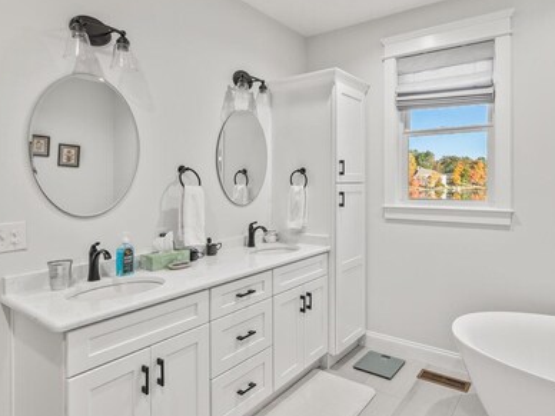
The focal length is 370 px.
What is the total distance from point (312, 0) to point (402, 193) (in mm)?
1611

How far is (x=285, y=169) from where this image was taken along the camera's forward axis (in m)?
2.91

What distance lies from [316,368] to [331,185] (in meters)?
1.35

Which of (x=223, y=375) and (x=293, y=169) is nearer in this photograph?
(x=223, y=375)

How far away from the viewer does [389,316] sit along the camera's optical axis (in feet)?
9.49

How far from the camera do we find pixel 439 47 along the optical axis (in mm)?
2510

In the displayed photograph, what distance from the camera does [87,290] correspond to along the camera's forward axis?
1.81 metres

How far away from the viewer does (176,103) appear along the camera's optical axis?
2.31 meters

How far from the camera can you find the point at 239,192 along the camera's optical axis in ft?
8.98

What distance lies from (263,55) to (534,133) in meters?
2.04

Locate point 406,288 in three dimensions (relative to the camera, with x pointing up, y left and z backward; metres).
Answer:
(-0.62, -1.03, -2.79)

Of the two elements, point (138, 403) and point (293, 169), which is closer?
point (138, 403)

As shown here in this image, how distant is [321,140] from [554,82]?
1554 millimetres

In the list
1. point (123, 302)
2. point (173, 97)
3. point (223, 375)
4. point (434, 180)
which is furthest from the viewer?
point (434, 180)

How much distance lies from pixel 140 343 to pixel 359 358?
1.87 m

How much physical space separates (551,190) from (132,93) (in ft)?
8.43

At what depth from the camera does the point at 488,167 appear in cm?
244

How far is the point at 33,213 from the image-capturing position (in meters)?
1.78

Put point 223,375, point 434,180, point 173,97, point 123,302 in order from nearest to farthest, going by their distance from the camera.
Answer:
point 123,302
point 223,375
point 173,97
point 434,180

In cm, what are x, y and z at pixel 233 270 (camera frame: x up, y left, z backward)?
(-33, 22, -202)

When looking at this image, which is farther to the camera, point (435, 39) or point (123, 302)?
point (435, 39)

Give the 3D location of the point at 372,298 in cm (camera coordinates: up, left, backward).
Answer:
(-74, -81, -299)

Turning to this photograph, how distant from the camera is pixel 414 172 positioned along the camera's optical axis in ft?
9.24
